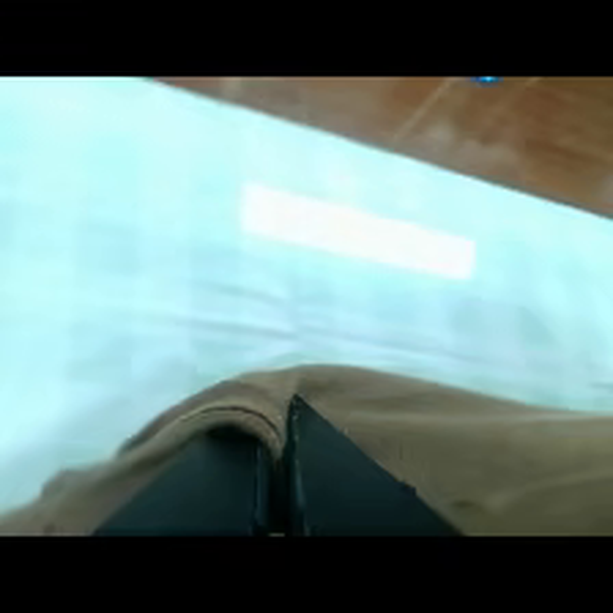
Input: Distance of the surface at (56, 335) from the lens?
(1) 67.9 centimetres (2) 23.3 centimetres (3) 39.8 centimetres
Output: 3
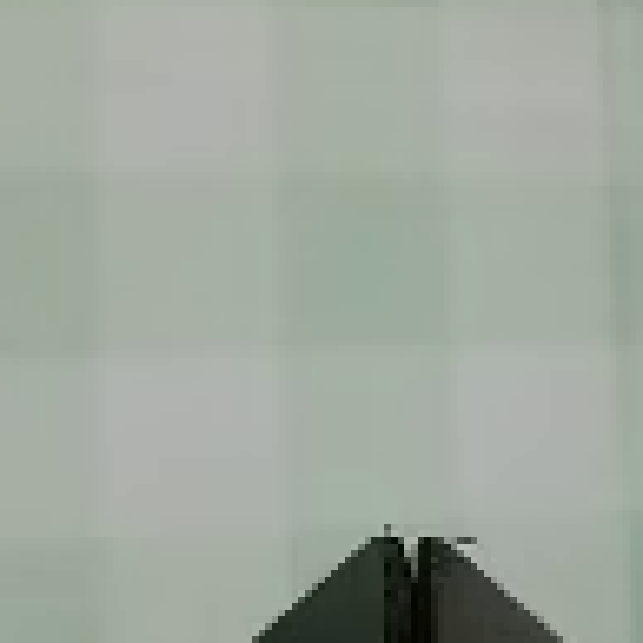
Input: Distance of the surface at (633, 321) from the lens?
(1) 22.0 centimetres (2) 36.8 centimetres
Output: 2
